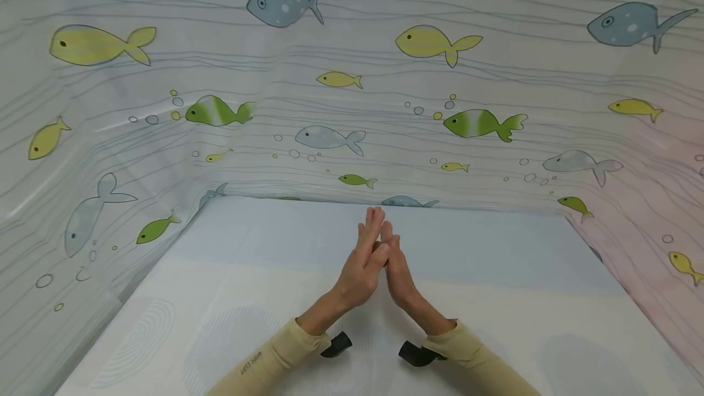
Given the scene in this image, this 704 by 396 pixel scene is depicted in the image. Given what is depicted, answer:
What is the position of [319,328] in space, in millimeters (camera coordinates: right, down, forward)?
(-50, 193, 343)

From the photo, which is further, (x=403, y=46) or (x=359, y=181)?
(x=359, y=181)

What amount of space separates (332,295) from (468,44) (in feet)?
1.71

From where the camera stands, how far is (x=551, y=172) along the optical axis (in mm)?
640

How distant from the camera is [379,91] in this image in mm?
531

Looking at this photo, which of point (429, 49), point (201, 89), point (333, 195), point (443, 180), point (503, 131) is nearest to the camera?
point (429, 49)

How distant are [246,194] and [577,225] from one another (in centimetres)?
90.7

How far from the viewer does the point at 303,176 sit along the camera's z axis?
0.70m

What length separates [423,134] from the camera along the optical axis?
590 mm

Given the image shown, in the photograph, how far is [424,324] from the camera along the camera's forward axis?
0.37 meters

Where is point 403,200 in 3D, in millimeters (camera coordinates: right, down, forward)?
(132, 9, 731)

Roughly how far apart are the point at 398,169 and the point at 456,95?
22.7 centimetres

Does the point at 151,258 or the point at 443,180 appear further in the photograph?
the point at 443,180

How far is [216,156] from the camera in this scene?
617 mm

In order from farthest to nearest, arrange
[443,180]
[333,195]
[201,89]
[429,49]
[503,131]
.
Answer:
1. [333,195]
2. [443,180]
3. [503,131]
4. [201,89]
5. [429,49]

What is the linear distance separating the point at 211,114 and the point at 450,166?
0.56 m

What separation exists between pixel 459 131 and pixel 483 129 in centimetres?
5.2

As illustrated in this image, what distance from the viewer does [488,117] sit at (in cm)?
55.1

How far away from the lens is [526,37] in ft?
1.45

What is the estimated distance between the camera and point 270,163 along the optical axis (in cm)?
67.4

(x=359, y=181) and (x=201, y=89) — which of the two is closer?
(x=201, y=89)

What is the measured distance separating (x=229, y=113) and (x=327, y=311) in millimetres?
486

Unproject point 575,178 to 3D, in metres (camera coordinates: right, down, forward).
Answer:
(0.550, -0.055, 0.651)
